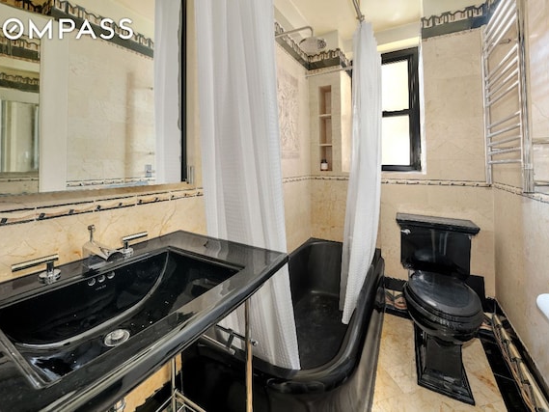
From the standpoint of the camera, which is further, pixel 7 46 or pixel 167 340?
pixel 7 46

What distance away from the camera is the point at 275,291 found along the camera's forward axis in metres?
0.99

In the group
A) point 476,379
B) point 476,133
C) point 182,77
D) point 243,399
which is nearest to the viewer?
point 243,399

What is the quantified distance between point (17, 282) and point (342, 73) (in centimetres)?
265

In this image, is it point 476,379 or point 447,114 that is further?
point 447,114

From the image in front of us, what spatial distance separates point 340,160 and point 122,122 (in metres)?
1.91

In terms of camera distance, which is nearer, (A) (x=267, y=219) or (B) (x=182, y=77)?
(A) (x=267, y=219)

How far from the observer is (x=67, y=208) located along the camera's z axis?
0.82 meters

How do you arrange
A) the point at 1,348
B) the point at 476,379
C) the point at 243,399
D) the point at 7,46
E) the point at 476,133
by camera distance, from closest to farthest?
the point at 1,348, the point at 7,46, the point at 243,399, the point at 476,379, the point at 476,133

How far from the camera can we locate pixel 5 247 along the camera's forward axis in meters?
0.69

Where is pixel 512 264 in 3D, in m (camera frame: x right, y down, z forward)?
(1.45, 0.36, 1.61)

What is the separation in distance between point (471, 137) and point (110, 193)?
2.34m

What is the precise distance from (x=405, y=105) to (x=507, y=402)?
2.25m

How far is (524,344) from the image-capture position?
1425mm

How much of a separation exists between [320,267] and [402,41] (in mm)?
2154

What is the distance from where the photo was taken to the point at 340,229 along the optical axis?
252 centimetres

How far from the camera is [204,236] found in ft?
3.57

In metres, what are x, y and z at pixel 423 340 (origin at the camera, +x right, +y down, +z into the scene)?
(0.99, 0.90, 1.74)

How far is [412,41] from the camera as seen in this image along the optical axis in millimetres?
2317

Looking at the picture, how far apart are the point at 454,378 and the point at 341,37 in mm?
2772

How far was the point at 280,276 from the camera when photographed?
99 centimetres

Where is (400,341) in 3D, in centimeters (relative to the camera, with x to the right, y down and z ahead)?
(91, 98, 188)

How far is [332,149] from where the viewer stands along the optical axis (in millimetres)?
2531
